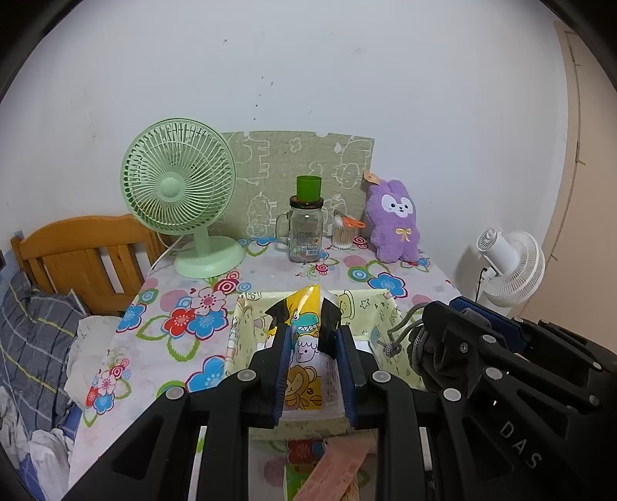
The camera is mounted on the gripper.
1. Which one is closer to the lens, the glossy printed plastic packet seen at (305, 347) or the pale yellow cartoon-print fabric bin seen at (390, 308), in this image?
the glossy printed plastic packet
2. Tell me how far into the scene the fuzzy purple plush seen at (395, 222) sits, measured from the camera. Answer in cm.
53.5 cm
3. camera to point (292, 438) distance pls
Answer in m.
0.204 m
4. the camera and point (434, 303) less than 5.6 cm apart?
no
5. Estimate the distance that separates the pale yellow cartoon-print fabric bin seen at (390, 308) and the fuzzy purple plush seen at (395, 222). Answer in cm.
31.5 cm
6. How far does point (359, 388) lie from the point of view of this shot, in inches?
2.9 in
